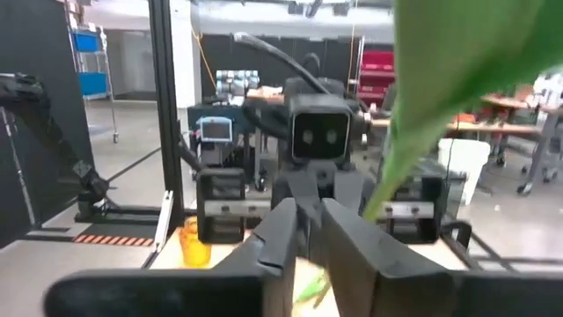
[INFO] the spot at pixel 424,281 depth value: 4.5 cm
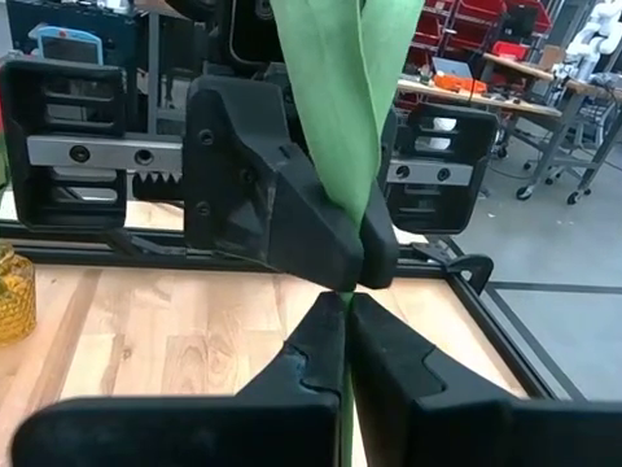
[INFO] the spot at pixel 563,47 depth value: 360.2 cm
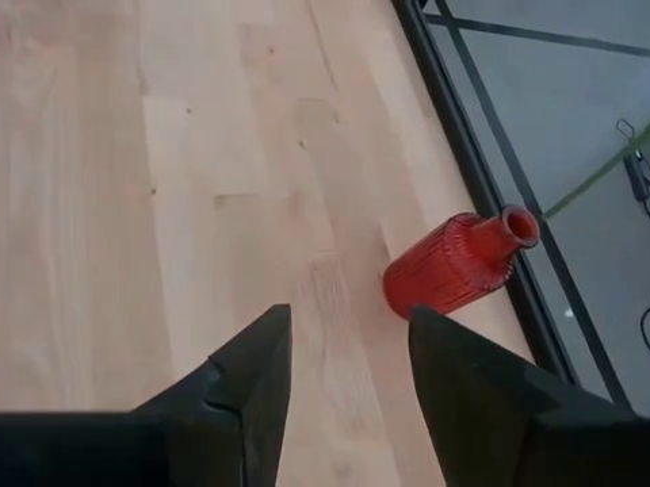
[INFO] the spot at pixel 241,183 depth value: 36.0 cm
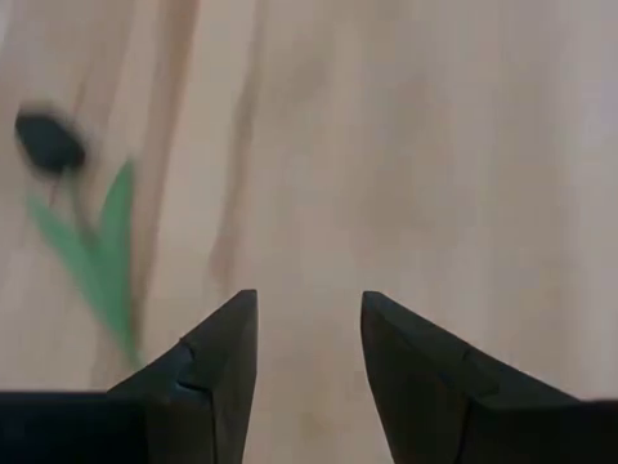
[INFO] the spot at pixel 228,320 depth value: 8.3 cm
